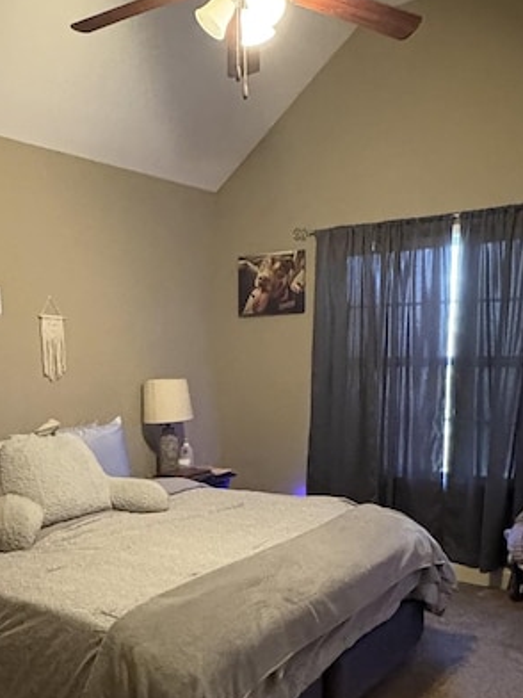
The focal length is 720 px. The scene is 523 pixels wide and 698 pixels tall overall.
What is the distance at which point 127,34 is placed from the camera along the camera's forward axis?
12.9ft

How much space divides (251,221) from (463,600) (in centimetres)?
295

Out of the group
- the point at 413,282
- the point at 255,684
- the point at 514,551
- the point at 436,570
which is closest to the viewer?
the point at 255,684

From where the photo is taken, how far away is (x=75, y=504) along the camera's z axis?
307 centimetres

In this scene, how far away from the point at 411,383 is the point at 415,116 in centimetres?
161

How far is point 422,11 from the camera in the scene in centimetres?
478

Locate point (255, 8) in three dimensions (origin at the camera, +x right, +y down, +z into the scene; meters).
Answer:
(-0.04, -1.06, 2.52)

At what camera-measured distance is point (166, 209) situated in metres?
5.11

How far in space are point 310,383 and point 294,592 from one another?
2.93 m

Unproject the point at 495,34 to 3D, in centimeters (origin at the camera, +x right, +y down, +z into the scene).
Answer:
(127, -169, 454)

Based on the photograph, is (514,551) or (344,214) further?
(344,214)

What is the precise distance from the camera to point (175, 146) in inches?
193

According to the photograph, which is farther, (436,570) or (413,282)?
(413,282)

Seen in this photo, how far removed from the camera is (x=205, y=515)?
128 inches

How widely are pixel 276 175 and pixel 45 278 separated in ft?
6.27

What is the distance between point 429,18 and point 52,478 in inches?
138

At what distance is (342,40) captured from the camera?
16.4 ft

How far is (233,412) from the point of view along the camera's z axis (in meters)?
5.45

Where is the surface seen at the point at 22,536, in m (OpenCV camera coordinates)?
(-0.92, 0.73, 2.62)

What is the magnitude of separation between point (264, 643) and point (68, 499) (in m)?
1.39

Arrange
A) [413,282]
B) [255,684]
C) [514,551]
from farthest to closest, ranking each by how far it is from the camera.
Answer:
[413,282]
[514,551]
[255,684]

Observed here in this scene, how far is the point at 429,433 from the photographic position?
15.2ft

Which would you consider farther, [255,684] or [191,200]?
[191,200]
